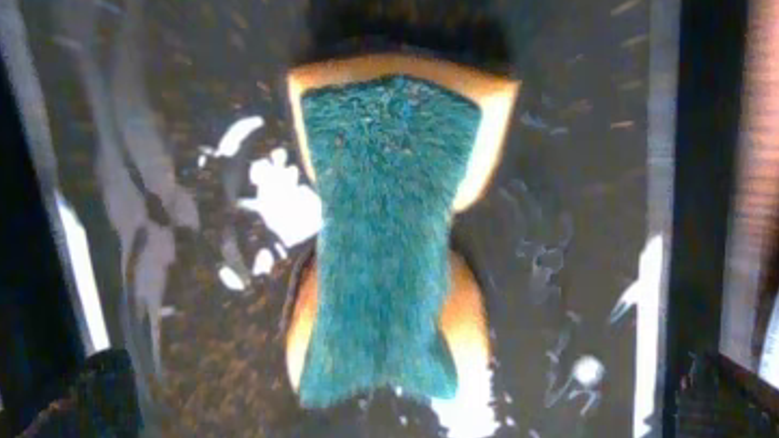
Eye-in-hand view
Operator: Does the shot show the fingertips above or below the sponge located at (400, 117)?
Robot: below
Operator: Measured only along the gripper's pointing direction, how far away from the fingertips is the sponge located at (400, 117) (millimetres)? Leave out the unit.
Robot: 79
